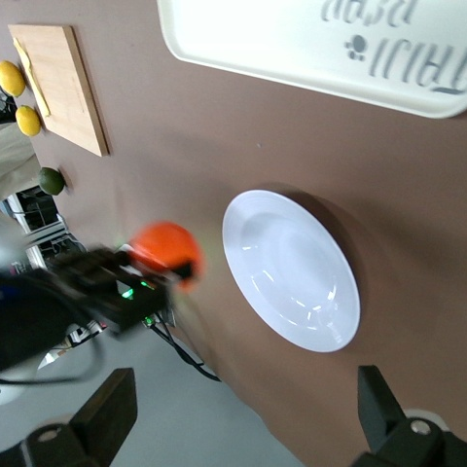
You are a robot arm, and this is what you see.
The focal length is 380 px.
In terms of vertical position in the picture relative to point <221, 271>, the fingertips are further down.
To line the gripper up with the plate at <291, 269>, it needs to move 3.8 cm right.
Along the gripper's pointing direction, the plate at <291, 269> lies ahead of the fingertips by 32.1 cm.
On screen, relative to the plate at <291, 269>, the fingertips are lower.
